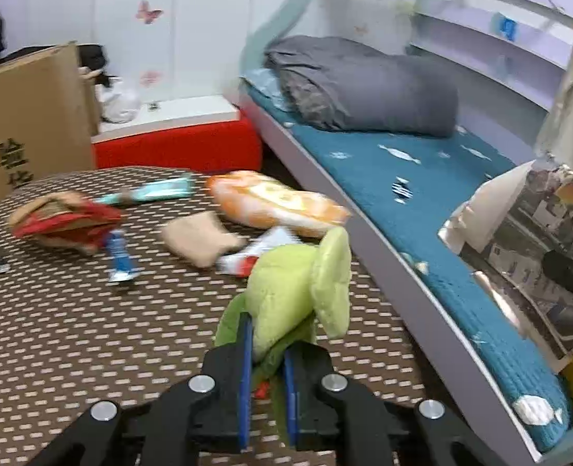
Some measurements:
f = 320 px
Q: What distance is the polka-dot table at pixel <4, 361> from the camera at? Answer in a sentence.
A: Relative to the camera, the polka-dot table at pixel <4, 361> sits at a depth of 6.1 inches.
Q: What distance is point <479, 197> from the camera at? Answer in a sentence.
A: Relative to the camera, point <479, 197> sits at a depth of 7.5 inches.
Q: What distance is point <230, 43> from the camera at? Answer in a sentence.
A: Relative to the camera, point <230, 43> sits at a depth of 55.1 inches.
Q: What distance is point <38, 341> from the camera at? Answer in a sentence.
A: Relative to the camera, point <38, 341> sits at a depth of 7.0 inches.
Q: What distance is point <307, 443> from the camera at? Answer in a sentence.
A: Relative to the camera, point <307, 443> sits at a depth of 2.4 inches.
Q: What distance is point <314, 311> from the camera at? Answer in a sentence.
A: Relative to the camera, point <314, 311> sits at a depth of 3.8 inches.
